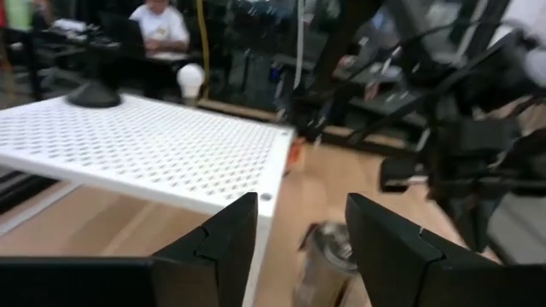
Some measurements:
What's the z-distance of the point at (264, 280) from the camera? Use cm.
Approx. 33.3 centimeters.
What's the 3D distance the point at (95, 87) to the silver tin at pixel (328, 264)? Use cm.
Approx. 37.2 centimeters.
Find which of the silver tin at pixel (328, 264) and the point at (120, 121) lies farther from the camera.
The point at (120, 121).
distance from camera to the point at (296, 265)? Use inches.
Approx. 14.4 inches.
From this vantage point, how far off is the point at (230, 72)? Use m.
Approx. 3.916 meters.
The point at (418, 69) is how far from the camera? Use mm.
Approx. 391 millimeters.
